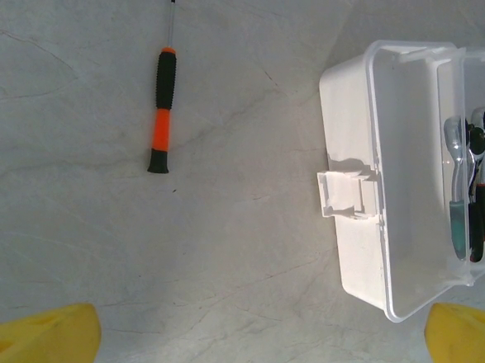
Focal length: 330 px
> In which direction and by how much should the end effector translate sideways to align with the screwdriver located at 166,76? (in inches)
left 2.8 inches
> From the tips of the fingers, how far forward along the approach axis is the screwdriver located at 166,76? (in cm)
19.2 centimeters
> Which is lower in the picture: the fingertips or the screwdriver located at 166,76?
the fingertips
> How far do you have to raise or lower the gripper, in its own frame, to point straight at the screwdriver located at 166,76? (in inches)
up 1.9 inches
